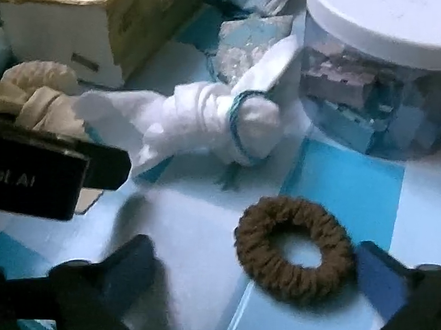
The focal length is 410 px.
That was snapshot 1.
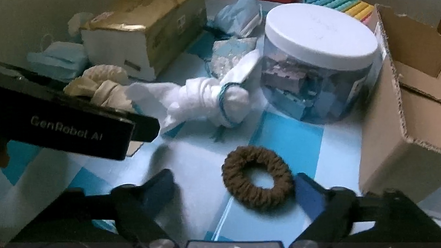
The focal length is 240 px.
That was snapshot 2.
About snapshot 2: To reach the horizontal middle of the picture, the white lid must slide left.
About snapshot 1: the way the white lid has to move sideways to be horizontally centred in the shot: left.
